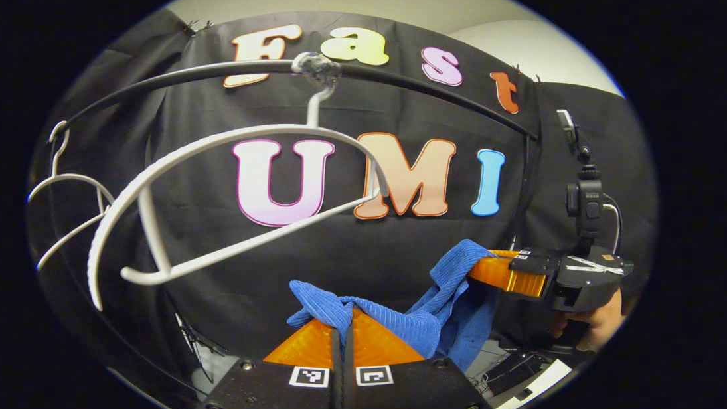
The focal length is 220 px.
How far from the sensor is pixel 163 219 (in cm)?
49.3

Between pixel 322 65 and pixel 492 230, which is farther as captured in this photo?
pixel 492 230

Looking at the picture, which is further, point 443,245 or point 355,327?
point 443,245

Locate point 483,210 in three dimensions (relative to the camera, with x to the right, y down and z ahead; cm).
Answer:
(44.5, 1.7, 69.8)

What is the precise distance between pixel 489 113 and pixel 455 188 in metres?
0.45

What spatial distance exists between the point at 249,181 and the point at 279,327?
684 mm

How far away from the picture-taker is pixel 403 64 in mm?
589

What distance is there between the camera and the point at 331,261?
0.69 m

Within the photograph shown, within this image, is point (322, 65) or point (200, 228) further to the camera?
point (200, 228)

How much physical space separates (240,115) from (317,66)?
0.58 meters

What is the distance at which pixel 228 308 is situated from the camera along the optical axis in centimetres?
62.0

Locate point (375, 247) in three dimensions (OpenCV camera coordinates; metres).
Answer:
(0.042, 0.167, 0.705)

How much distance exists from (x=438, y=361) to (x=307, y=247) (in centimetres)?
64.4

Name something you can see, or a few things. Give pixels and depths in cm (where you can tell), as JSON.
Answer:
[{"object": "curved black rail", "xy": [421, 85], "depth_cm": 21.2}, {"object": "ribbed blue cloth garment", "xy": [441, 304]}]

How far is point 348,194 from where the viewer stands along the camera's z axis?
0.68 metres

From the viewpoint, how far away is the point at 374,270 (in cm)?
71.8

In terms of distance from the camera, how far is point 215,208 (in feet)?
1.90

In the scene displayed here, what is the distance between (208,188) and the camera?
1.841 ft
